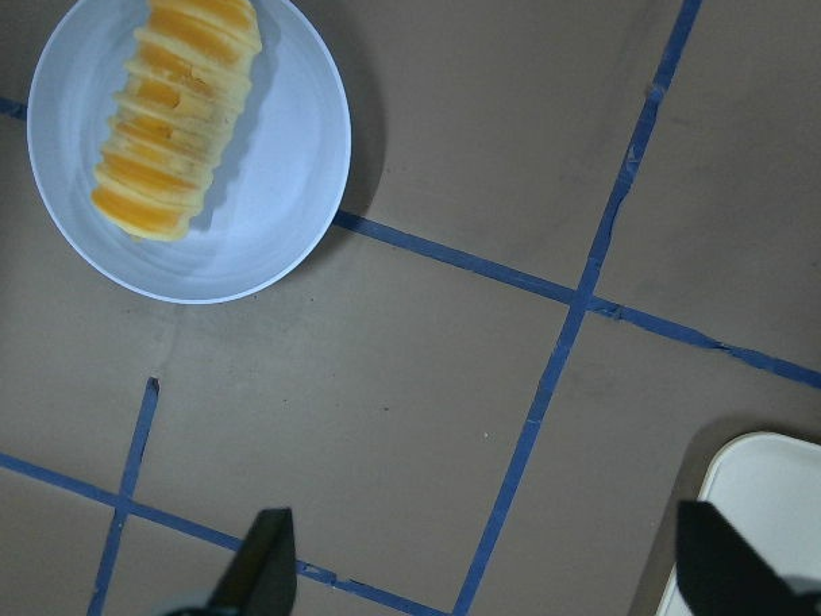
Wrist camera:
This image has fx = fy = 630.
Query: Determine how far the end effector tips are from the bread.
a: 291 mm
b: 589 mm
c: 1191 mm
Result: a
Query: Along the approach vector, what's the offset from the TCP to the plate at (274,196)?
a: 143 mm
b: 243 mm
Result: b
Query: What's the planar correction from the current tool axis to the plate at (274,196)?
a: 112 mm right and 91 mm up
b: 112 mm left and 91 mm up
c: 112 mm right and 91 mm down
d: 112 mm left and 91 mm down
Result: b
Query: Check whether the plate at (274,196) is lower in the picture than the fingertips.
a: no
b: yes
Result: a
